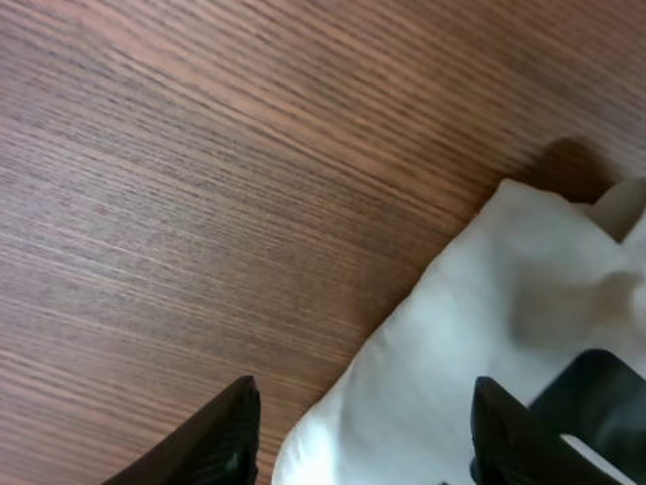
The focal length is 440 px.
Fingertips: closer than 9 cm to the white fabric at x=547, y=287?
Yes.
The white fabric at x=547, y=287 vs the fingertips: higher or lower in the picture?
Higher.
